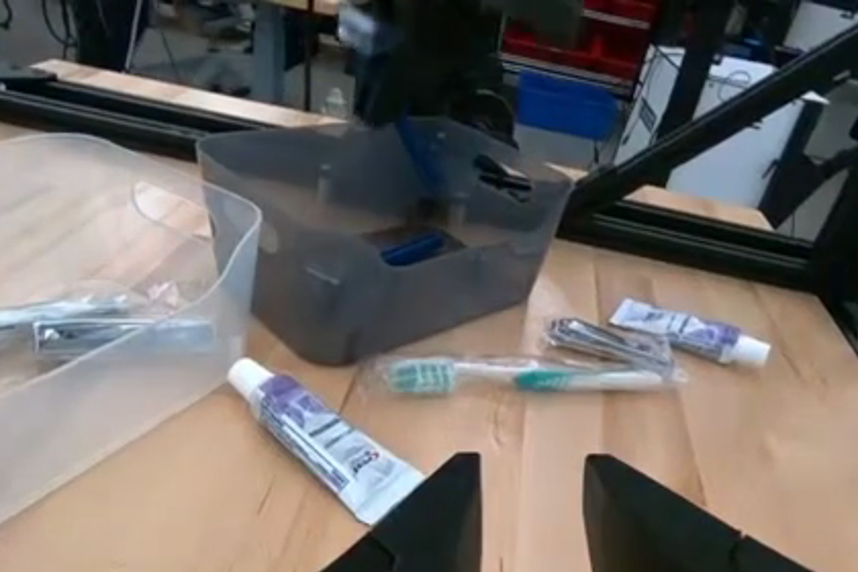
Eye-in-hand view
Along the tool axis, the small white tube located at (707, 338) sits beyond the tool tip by 31.0 centimeters.
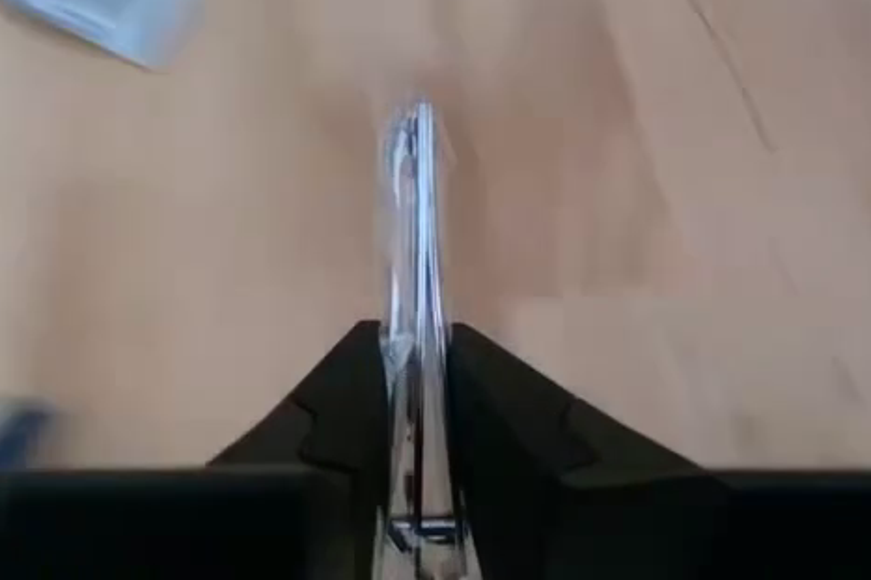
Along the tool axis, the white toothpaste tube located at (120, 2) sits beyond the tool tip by 13.1 centimeters.
